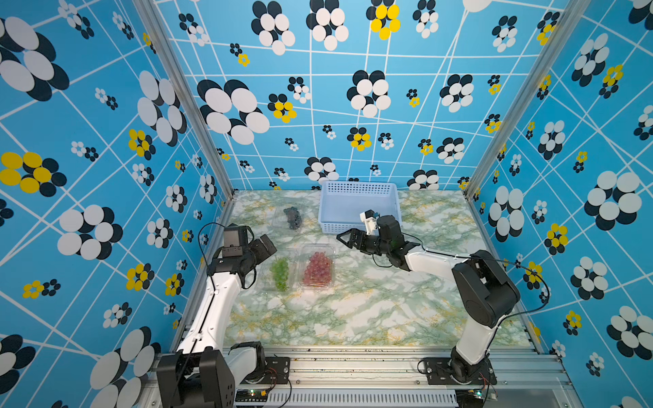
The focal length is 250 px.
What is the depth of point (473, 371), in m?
0.638
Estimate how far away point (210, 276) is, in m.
0.545
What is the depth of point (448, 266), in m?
0.554
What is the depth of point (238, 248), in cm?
63.0
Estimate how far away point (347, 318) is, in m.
0.856
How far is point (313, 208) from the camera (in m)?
1.166
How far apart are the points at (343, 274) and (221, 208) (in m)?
0.693
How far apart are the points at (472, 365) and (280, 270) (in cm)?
65.8
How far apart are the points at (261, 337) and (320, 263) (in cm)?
31.2
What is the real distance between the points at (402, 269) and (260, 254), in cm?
42.3
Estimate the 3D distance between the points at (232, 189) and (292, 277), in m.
0.596
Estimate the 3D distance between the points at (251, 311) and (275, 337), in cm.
12.8
